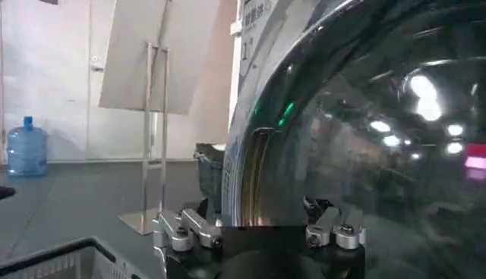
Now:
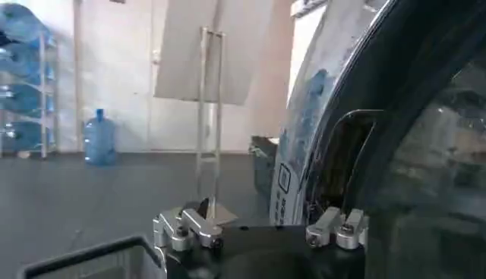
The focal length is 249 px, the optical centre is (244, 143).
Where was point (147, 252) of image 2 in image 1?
[101, 252]
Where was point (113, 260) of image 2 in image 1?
[63, 261]
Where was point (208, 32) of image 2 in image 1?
[153, 47]
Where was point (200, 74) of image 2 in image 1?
[145, 86]
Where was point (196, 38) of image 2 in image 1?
[141, 51]
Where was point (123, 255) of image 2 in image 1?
[74, 256]
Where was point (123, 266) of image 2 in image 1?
[75, 266]
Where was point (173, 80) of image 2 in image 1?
[118, 91]
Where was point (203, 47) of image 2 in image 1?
[148, 60]
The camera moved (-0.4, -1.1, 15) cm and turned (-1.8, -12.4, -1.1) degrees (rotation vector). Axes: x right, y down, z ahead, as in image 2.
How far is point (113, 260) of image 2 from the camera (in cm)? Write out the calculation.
Match in image 1: (63, 261)
Lens distortion: small
Without the rotation = (63, 261) rotated by (1.8, 12.4, 1.1) degrees = (135, 236)
Shift in y = 236 - 260 = -24 px
Pixels from centre = 236 - 143 = 93 px
Depth = (focal length * move down - pixels from centre * move ahead) / shift = (249 * (-1.1) - 93 * 15) / (-24) = (-273.9 - 1395) / (-24) = -1668.9 / (-24) = 69.5 cm
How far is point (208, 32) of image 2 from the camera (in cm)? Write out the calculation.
Match in image 1: (153, 47)
Lens distortion: small
Without the rotation = (153, 47) rotated by (1.8, 12.4, 1.1) degrees = (212, 42)
Shift in y = 42 - 32 = 10 px
Pixels from centre = 42 - 143 = -101 px
Depth = (focal length * move down - pixels from centre * move ahead) / shift = (249 * (-1.1) - (-101) * 15) / 10 = (-273.9 - (-1515)) / 10 = 1241.1 / 10 = 124.1 cm
